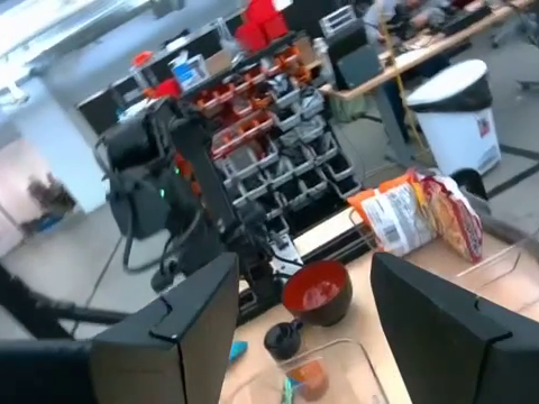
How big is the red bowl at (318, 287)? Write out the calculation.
Physical size ~ 11.4 cm
Opposite edges: (282, 294), (352, 294)
Size in the image = 352 - 282 = 70 px
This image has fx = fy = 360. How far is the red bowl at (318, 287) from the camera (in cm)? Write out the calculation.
Distance = focal length * physical size / size in the image = 360 * 11.4 / 70 = 58.6 cm
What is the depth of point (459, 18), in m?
2.072
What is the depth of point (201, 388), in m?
0.070
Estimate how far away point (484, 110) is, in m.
1.968
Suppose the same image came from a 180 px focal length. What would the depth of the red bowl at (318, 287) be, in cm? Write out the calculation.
Distance = focal length * physical size / size in the image = 180 * 11.4 / 70 = 29.3 cm
